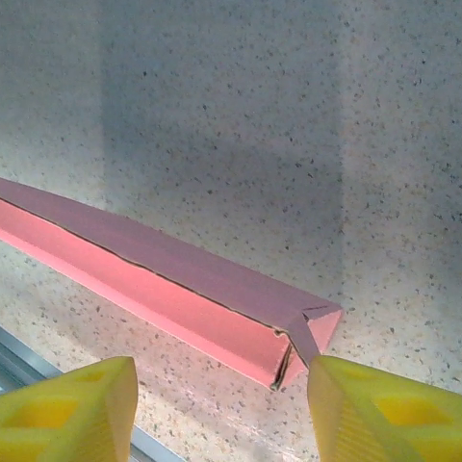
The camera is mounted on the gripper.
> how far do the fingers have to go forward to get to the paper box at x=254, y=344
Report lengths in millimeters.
33 mm
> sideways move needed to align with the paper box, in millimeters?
right 12 mm
